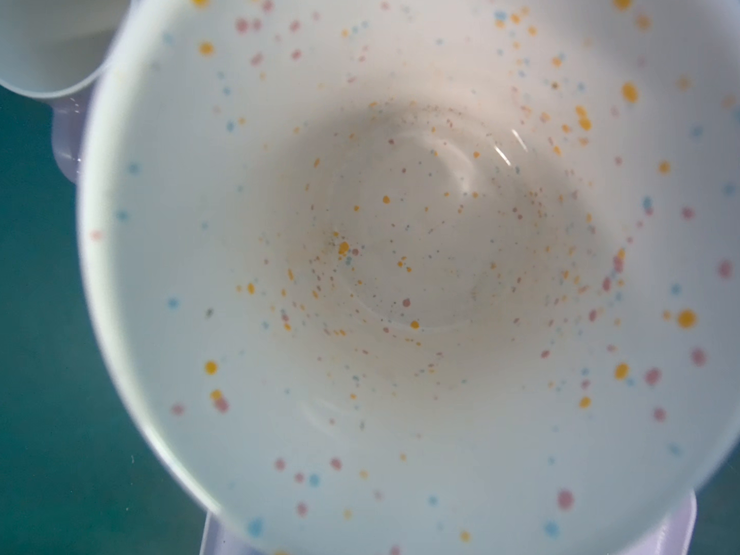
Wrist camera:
deeper object, the point at column 724, row 525 vs the point at column 85, row 88 - the point at column 724, row 525
the point at column 116, row 533 distance from viewpoint - 29 cm
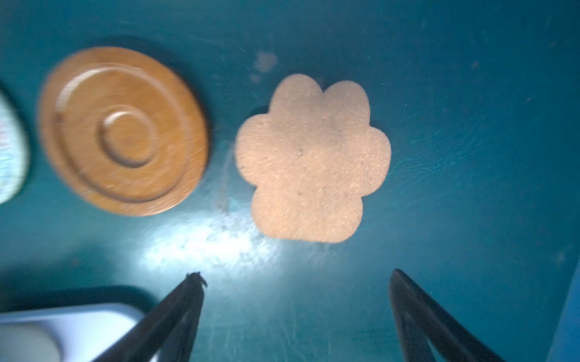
deeper object, the point at column 527, row 163 vs the point at column 301, row 120 - the point at column 527, row 163
the point at column 249, row 43 distance from viewpoint - 14 cm
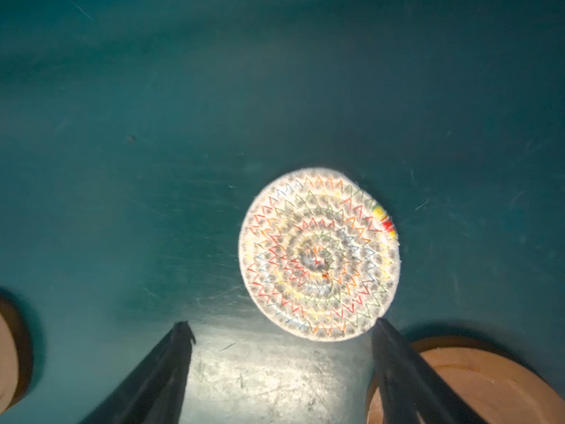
deeper object, the point at column 40, row 52 vs the point at column 245, row 231 - the point at column 40, row 52
the point at column 205, row 43 distance from viewpoint - 17 cm
